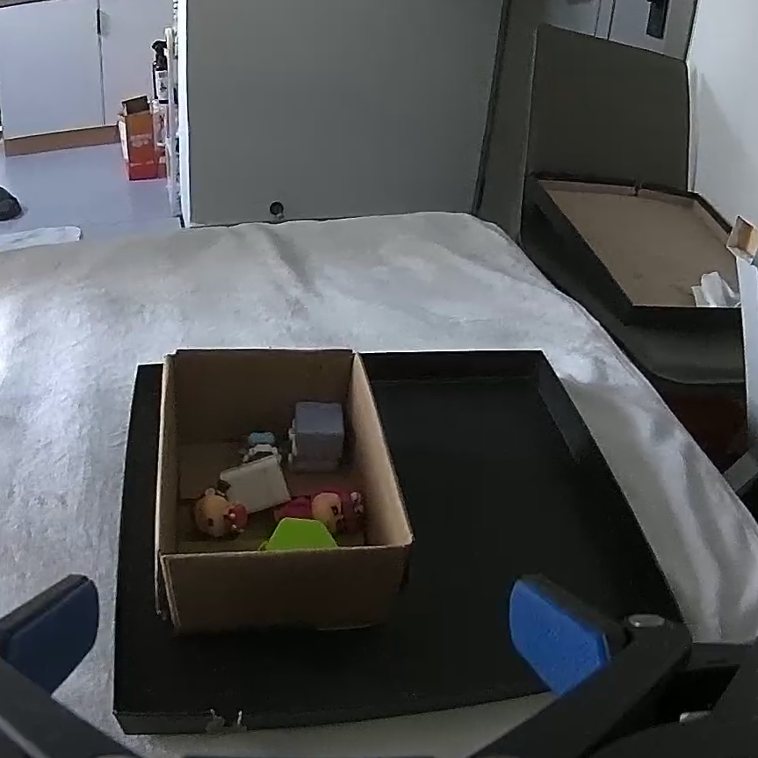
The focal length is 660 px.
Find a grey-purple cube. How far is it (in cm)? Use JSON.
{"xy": [318, 433], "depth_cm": 47.6}
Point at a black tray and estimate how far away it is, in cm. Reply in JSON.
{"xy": [499, 543], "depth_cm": 47.0}
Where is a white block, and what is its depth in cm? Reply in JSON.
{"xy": [256, 486], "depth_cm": 45.2}
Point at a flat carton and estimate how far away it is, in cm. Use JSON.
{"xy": [630, 245], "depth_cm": 86.1}
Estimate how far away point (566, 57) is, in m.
0.867
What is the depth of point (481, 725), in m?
0.361
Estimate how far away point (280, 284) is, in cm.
75.8
